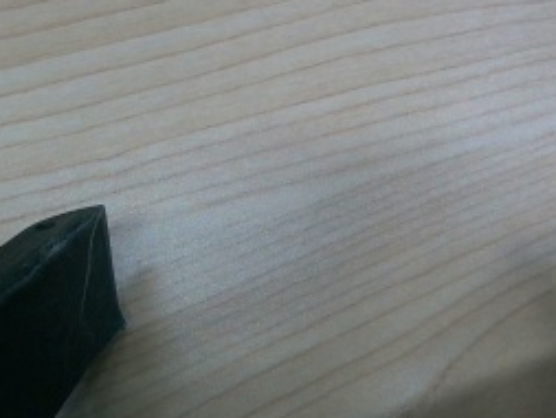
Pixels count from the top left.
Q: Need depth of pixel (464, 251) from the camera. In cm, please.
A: roughly 10.2 cm
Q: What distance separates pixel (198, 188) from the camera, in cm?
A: roughly 11.2 cm
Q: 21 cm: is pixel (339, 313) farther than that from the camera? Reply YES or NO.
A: NO
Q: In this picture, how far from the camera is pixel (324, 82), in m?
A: roughly 0.122 m
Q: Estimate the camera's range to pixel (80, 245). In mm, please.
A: roughly 77 mm
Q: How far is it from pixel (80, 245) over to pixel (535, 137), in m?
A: roughly 0.103 m
